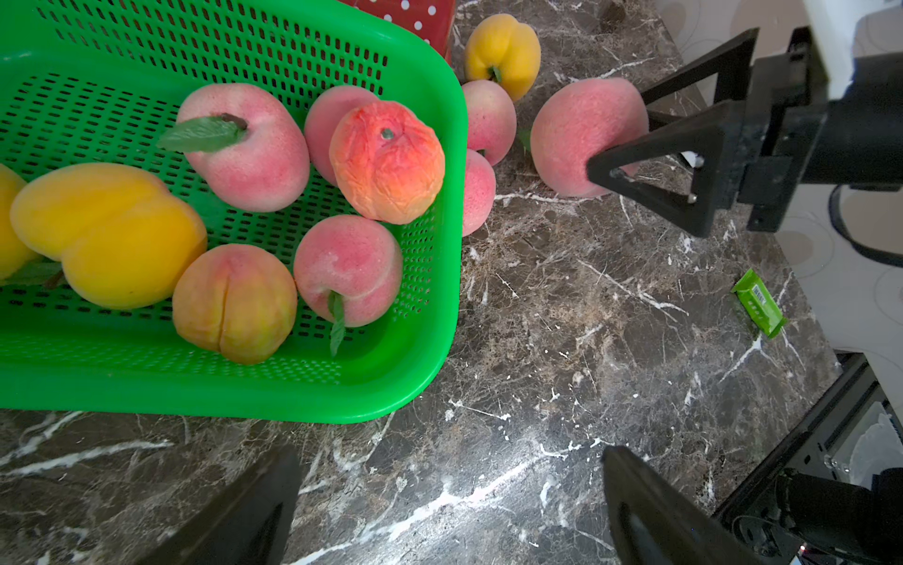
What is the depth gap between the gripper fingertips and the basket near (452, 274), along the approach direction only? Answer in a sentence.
The remaining forward travel before the fingers are even with the basket near (452, 274) is 126 mm.

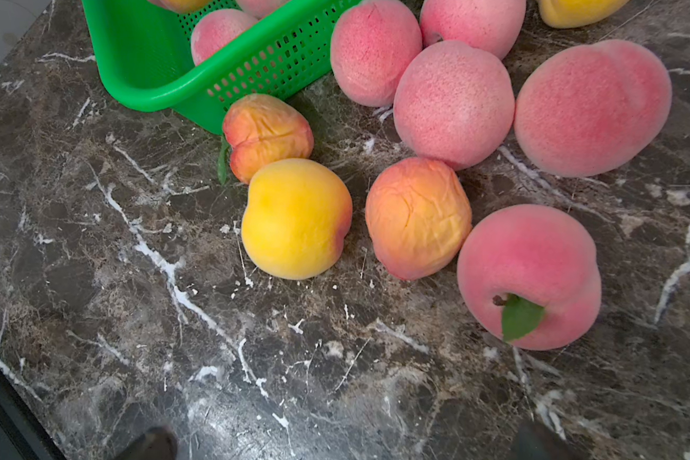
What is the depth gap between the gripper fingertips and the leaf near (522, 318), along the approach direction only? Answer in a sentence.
The remaining forward travel before the fingers are even with the leaf near (522, 318) is 80 mm.

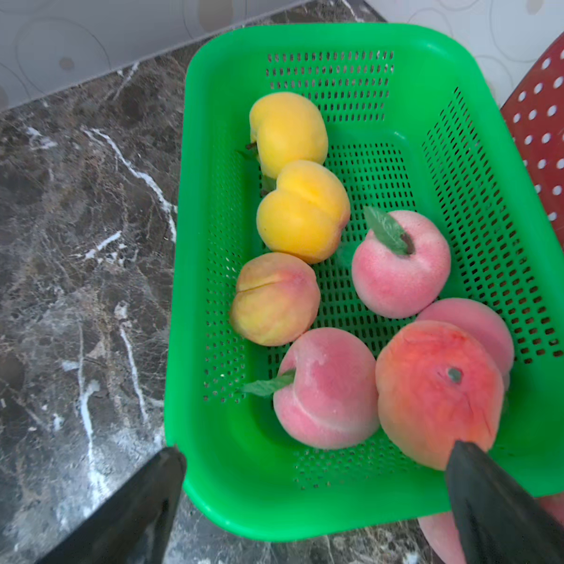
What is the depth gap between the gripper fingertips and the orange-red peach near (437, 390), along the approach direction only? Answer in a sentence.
The remaining forward travel before the fingers are even with the orange-red peach near (437, 390) is 57 mm.

